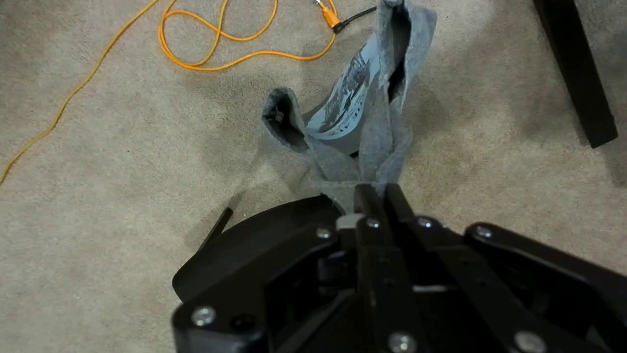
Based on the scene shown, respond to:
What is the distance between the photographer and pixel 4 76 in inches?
44.67

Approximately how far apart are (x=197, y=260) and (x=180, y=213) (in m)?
0.51

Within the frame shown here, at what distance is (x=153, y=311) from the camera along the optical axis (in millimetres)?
1362

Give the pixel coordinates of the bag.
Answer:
(387,129)

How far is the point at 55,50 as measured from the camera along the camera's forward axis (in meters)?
1.11

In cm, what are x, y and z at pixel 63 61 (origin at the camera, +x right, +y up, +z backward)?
(-78.6, 36.0, -111.7)

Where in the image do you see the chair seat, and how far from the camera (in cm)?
[254, 240], 75.7 cm

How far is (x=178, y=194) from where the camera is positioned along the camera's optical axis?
123.2 centimetres

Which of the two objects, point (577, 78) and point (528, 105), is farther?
point (528, 105)

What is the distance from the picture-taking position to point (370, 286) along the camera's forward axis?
0.09 meters

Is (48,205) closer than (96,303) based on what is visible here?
Yes

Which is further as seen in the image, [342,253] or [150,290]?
[150,290]

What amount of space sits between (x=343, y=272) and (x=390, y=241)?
2.3 centimetres

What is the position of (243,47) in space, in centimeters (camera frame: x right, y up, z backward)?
(-22.2, 39.5, -109.3)

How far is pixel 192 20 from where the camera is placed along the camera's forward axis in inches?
42.32

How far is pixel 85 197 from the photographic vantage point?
1.24 meters

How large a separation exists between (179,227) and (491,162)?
108.6 cm

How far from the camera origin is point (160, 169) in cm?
120.8

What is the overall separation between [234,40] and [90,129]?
1.833 ft
